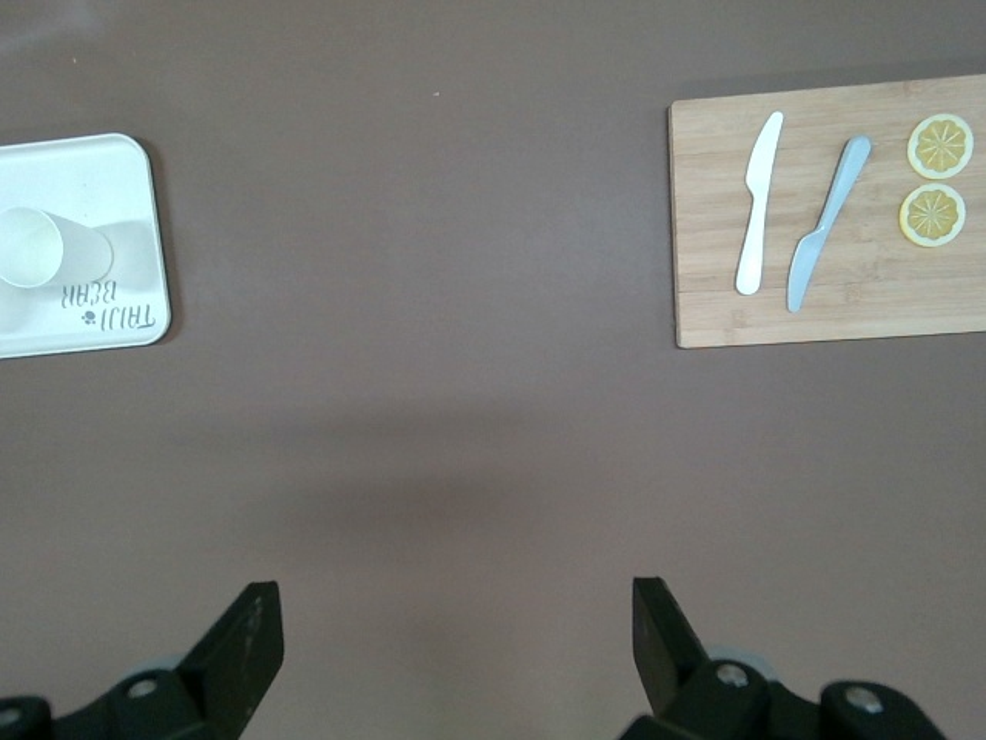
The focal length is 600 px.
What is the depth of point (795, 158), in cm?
56.5
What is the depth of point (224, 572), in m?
0.662
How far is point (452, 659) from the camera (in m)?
0.653
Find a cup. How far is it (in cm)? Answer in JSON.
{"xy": [46, 250], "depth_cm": 57.8}
